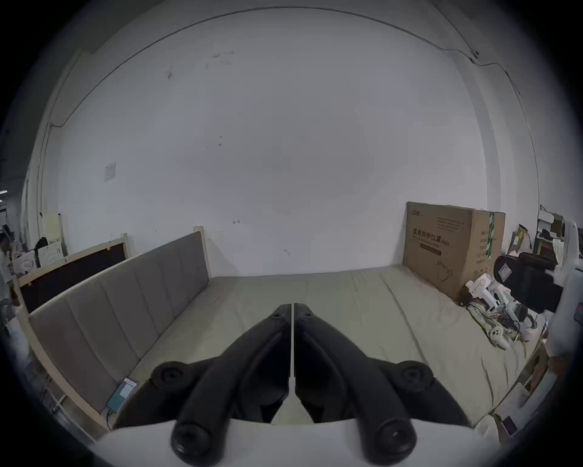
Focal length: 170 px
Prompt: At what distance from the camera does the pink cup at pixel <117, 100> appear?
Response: I can't answer that: there isn't a pink cup in the photo.

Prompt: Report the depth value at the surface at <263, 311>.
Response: 77.5 cm.

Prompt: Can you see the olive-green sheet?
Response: Yes.

